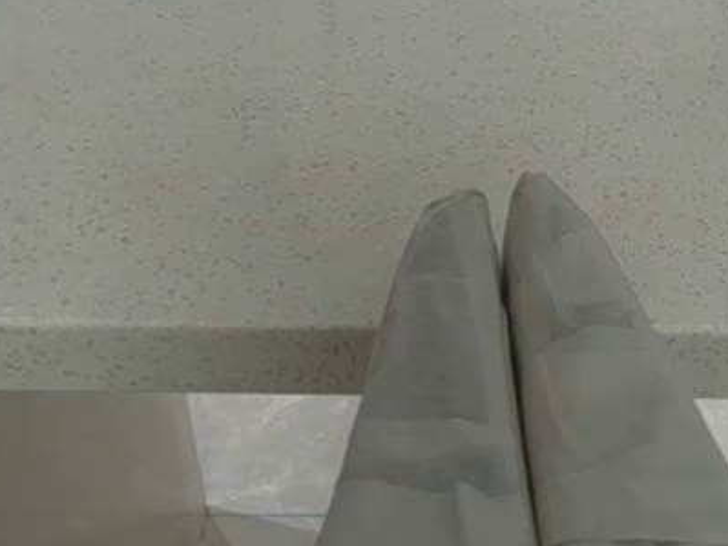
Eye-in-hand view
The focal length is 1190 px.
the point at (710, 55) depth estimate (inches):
25.3
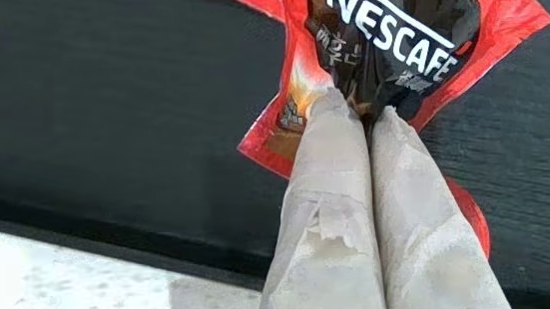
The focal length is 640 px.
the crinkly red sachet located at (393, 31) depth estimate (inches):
5.3
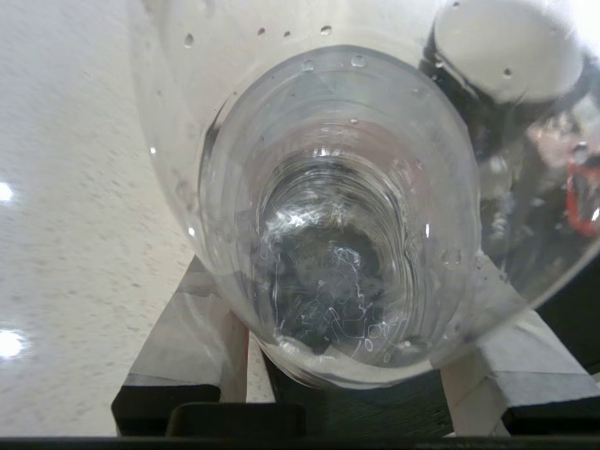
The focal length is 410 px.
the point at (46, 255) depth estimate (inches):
11.4
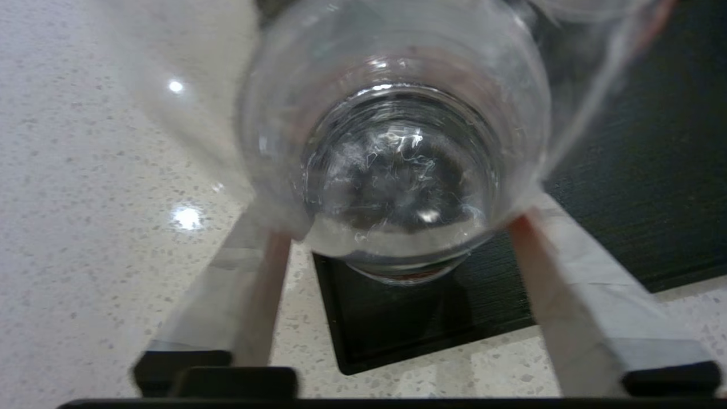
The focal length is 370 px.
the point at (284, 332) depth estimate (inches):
7.9
